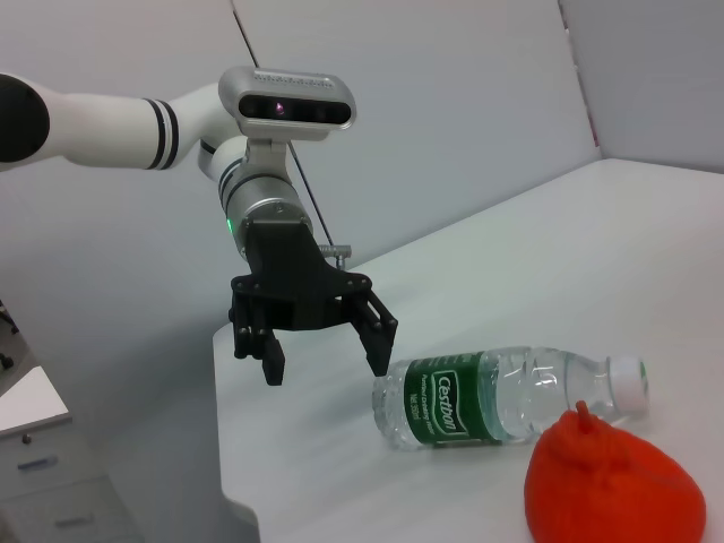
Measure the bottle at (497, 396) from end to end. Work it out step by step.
Actual span ≈ 17.7 cm
Endpoints: (374, 410), (647, 380)
Apparent span = √((647 − 374)² + (410 − 380)²) = 275 px
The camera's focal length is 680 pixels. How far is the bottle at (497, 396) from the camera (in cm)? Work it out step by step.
Distance = focal length × actual span / apparent span = 680 × 17.7 / 275 = 43.8 cm
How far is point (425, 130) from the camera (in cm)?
90.1
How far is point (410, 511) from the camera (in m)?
0.43
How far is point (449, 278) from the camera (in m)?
0.76
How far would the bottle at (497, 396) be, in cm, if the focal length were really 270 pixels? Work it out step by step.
Distance = focal length × actual span / apparent span = 270 × 17.7 / 275 = 17.4 cm
